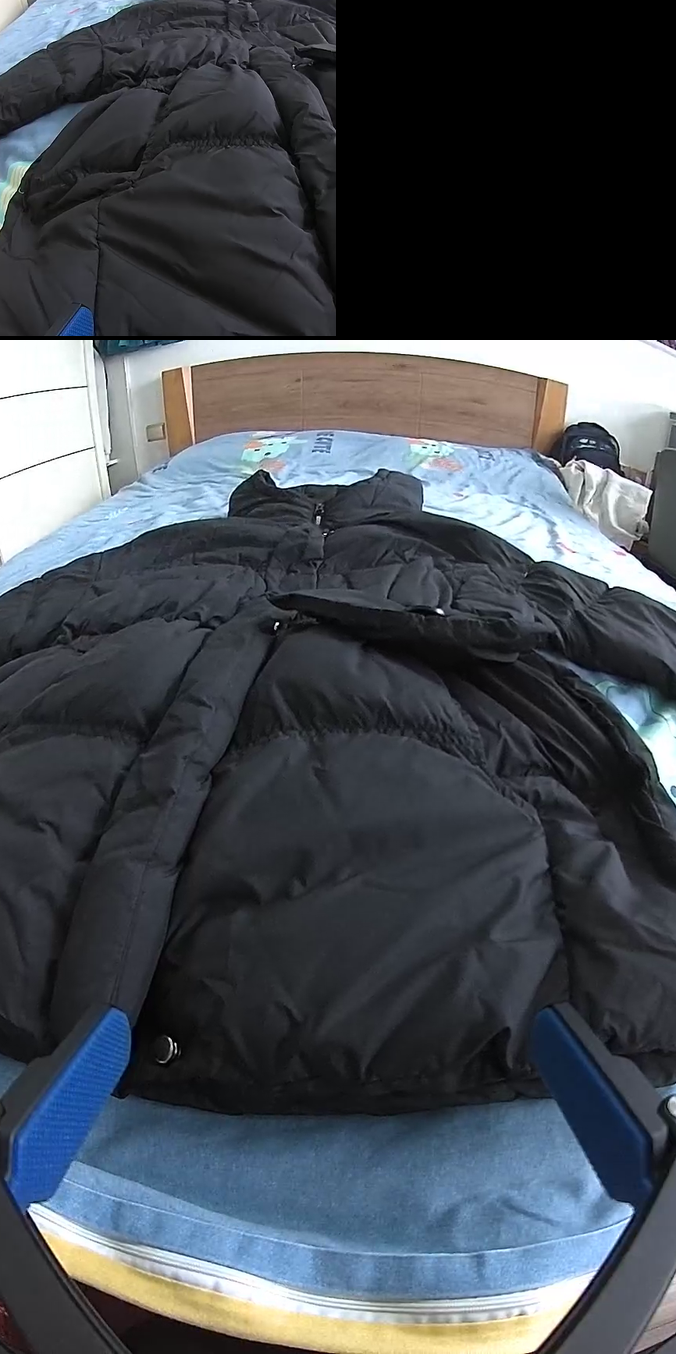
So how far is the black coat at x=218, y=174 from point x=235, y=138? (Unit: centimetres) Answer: 4.5 cm
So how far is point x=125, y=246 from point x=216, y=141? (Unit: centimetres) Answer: 11.3 cm
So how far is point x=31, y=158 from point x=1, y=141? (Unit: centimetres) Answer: 9.4 cm
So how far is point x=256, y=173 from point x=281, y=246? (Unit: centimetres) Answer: 6.1 cm
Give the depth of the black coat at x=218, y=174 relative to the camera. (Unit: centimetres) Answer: 22.4 cm
